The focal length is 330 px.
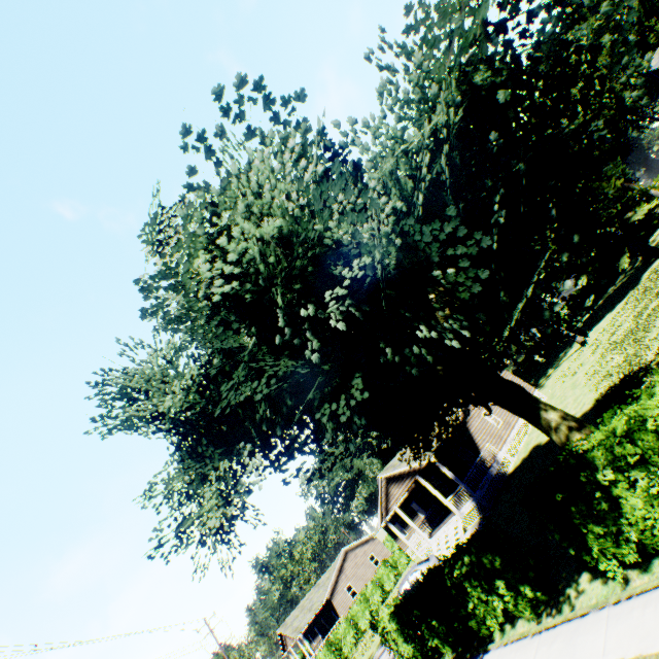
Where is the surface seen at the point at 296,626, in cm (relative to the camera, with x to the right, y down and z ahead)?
(-399, 3539, 3925)

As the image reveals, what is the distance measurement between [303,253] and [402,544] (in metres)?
40.9

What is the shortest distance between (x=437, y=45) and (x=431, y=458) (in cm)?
2275

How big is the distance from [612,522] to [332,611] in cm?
4853

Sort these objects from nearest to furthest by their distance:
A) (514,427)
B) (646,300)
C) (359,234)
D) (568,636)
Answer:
(359,234) < (568,636) < (646,300) < (514,427)

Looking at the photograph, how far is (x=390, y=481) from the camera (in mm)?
26359

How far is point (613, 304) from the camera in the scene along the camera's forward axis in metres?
33.4

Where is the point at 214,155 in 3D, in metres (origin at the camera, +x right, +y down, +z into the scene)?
(-2.83, -4.27, 8.11)

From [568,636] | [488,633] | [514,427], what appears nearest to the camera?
[568,636]

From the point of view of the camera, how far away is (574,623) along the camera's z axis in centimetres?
697

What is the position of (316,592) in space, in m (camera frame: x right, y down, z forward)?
(-1.70, 34.76, 43.53)

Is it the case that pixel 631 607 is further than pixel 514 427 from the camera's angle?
No

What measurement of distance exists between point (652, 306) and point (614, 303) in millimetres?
17049

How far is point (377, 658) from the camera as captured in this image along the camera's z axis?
66.7 ft

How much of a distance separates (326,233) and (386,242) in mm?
1151

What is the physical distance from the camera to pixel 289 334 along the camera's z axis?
17.6 feet

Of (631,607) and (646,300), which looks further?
(646,300)

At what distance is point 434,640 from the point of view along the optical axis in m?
11.5

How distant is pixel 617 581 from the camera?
6.86 metres

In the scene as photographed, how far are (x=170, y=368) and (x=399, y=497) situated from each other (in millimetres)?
23254

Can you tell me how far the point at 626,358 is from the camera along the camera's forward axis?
16438mm

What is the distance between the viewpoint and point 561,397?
80.3 feet
